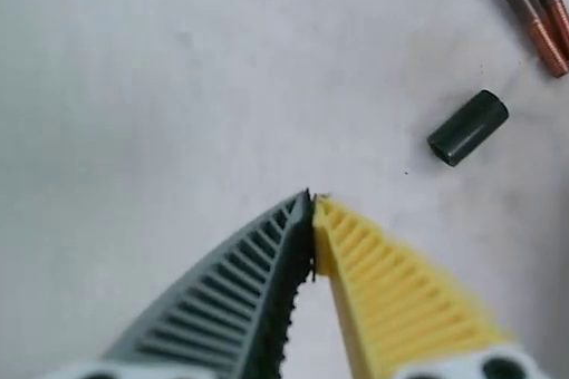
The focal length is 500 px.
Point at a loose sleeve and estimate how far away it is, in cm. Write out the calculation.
Position in the image: (470, 126)
Edges: (436, 156), (499, 99)
Apparent size = √((499 - 436)² + (156 - 99)²) = 85 px
Actual size ≈ 3.7 cm
Distance = focal length · actual size / apparent size = 500 · 3.7 / 85 = 21.8 cm
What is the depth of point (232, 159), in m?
0.228
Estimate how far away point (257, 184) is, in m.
0.227
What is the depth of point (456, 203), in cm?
22.8
